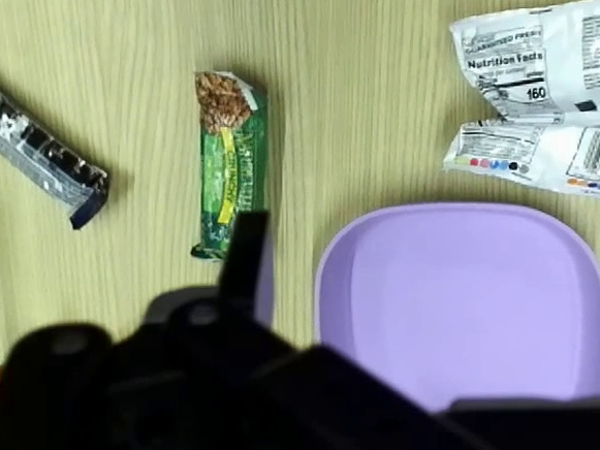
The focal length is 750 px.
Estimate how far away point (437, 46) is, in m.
0.470
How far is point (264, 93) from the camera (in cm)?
49.9
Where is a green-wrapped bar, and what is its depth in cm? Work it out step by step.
Pixel: (233, 164)
Endpoints: (200, 164), (265, 166)
Size in the image = √((265 − 200)² + (166 − 164)²) = 65 px
Real size ≈ 4.3 cm
Distance = focal length × real size / size in the image = 750 × 4.3 / 65 = 49.6 cm
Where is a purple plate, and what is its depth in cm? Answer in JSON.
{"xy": [463, 306], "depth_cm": 50.3}
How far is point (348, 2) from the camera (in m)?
0.475
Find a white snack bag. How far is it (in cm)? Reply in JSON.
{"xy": [564, 98], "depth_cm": 43.3}
